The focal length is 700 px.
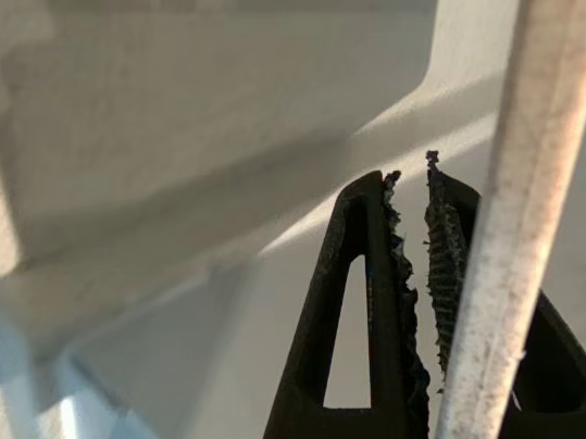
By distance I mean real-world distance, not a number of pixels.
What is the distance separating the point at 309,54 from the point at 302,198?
7.9 centimetres

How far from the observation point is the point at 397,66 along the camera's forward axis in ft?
1.50

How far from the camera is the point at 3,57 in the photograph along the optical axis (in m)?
0.27

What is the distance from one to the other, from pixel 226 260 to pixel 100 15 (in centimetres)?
13.1

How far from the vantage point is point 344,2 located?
39.0cm

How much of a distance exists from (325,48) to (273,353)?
0.583 feet

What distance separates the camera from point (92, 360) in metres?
0.31

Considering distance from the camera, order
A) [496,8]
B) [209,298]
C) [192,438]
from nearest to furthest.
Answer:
[192,438], [209,298], [496,8]

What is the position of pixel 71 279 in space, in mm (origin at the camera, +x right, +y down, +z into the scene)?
(-100, 28, 329)

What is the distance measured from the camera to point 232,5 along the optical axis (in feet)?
1.10

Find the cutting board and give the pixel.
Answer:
[540, 154]

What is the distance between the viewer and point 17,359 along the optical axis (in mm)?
313

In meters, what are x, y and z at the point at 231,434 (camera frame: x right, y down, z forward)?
(-0.024, 0.085, 0.281)

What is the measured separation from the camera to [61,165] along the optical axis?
1.033 ft

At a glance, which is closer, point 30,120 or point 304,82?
point 30,120

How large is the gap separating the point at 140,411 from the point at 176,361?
29 mm

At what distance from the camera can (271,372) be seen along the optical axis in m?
0.31

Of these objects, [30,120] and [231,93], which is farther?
[231,93]
